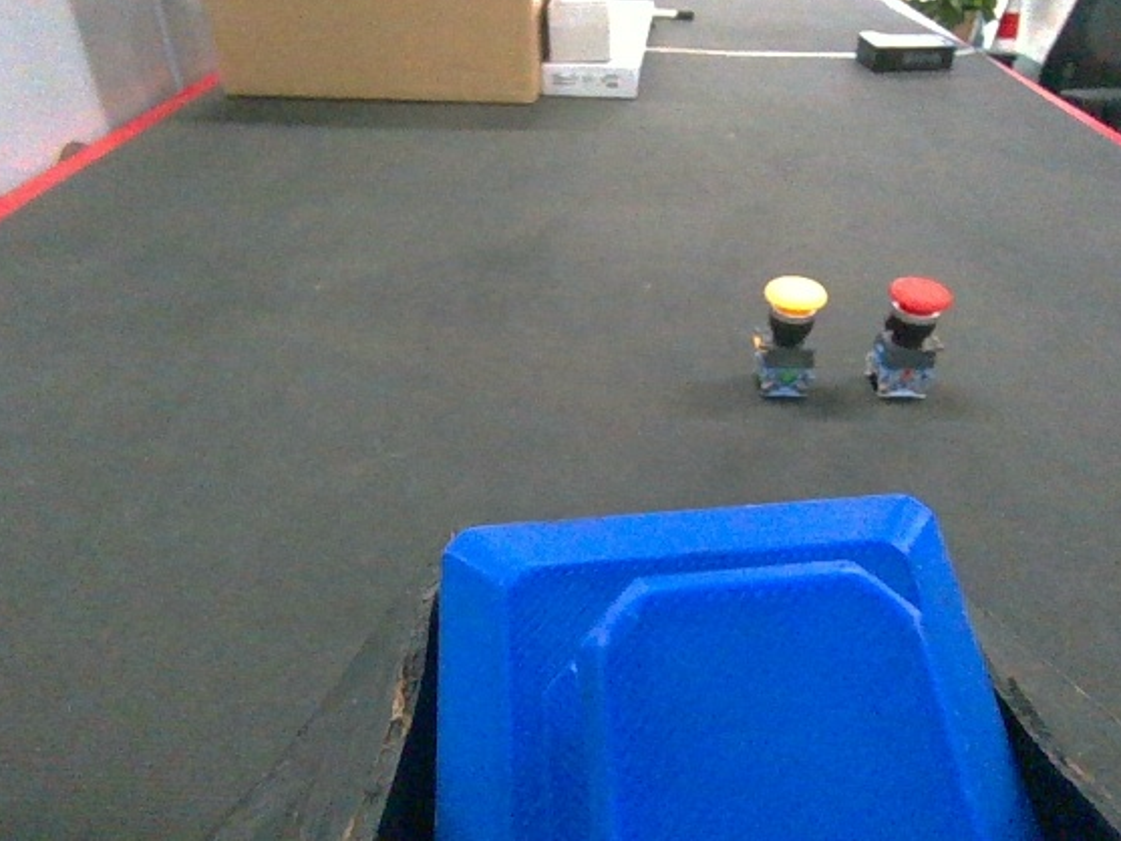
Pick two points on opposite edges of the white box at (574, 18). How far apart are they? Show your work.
Real size ≈ 8.5 cm
Endpoints: (548, 18), (608, 18)
Apparent size = 608 - 548 = 60 px
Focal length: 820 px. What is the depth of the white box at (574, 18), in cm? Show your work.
Depth = focal length · real size / apparent size = 820 · 8.5 / 60 = 116.2 cm
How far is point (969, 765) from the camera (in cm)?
6.9
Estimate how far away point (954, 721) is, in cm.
7.1
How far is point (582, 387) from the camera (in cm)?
58.1
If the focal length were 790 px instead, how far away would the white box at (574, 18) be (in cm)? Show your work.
Depth = focal length · real size / apparent size = 790 · 8.5 / 60 = 111.9 cm
